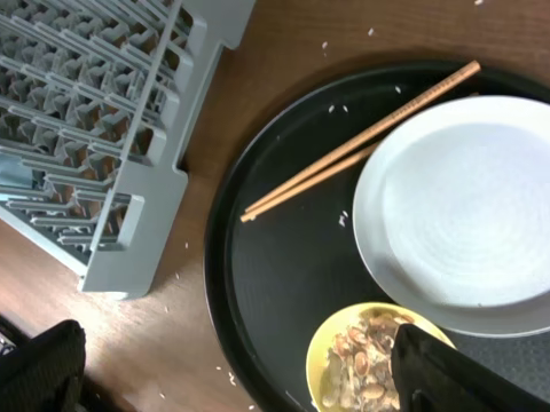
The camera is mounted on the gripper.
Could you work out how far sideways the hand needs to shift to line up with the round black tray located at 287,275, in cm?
right 5.0 centimeters
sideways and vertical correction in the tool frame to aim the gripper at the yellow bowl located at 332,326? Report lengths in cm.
right 8.2 centimeters, down 15.8 centimeters
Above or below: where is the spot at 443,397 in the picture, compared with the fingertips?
below
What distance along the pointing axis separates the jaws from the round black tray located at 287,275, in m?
0.242 meters
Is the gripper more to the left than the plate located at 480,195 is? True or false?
true
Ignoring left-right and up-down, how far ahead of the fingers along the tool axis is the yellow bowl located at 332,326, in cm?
17.7 centimeters
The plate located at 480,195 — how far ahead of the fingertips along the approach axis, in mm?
208 millimeters
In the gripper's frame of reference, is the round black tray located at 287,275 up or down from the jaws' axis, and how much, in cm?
down 15.0 centimeters
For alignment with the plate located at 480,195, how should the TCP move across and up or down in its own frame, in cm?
right 19.9 centimeters, down 4.7 centimeters
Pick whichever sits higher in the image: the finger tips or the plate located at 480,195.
the plate located at 480,195
